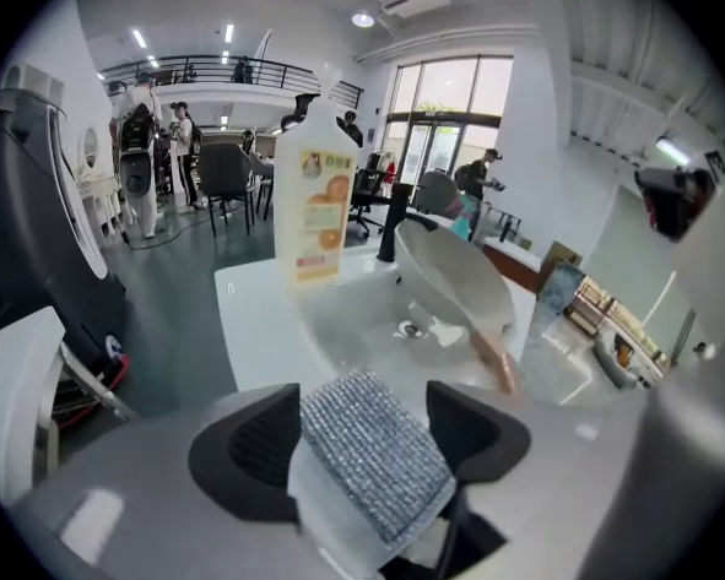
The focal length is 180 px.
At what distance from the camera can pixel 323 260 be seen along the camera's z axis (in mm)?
273

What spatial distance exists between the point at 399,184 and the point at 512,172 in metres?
4.06

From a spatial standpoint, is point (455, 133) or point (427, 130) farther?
point (427, 130)

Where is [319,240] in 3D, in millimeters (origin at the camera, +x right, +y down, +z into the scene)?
(-60, -69, 250)

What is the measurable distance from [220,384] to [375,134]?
21.386ft

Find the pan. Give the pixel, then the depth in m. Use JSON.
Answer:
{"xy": [455, 281], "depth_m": 0.466}

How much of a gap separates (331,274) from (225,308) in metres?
0.17

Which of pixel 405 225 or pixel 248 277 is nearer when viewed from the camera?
pixel 248 277

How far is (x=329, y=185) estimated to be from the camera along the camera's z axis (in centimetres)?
21.3

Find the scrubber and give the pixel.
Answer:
(375,459)

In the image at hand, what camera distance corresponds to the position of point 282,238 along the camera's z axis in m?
0.24

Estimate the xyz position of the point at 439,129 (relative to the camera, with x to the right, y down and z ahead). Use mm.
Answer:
(1901, -3983, 3516)

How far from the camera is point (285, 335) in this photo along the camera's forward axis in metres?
0.21

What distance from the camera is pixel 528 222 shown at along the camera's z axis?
264.0cm

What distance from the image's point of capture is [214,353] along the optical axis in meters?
0.68

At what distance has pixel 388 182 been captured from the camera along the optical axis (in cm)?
464.6

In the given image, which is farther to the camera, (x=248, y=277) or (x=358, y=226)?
(x=358, y=226)

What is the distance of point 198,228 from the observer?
61.81 inches

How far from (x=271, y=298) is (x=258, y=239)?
5.231 feet
